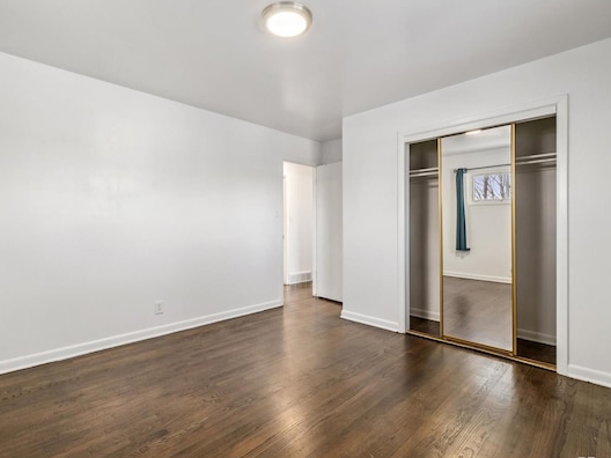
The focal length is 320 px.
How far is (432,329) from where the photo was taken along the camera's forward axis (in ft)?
12.7

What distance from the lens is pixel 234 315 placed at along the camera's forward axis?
425 centimetres

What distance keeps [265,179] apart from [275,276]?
4.75ft

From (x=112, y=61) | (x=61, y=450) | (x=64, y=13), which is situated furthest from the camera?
(x=112, y=61)

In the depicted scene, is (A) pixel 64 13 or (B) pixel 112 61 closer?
(A) pixel 64 13

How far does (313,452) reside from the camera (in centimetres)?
178

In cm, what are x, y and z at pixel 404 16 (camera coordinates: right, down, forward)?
(66, -143, 222)

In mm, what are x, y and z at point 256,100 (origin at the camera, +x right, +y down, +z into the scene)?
(-567, -1463, 3612)

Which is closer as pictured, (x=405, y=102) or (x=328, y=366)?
(x=328, y=366)

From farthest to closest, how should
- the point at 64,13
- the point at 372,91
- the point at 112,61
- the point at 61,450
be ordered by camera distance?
the point at 372,91, the point at 112,61, the point at 64,13, the point at 61,450

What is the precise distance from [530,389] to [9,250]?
14.0 ft

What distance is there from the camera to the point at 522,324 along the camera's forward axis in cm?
363

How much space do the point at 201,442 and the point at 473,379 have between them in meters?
2.11

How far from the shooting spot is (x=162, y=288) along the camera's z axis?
354 cm

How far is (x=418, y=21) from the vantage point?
7.46ft

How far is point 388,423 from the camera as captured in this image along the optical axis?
6.81 ft

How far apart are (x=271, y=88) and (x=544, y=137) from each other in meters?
2.73

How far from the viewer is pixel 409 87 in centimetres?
339

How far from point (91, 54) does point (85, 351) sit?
106 inches

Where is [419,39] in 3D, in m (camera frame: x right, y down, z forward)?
(0.86, -1.44, 2.51)

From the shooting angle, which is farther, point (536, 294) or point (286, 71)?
point (536, 294)

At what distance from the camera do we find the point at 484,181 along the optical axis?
10.9ft

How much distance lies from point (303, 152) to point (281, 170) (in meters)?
0.64
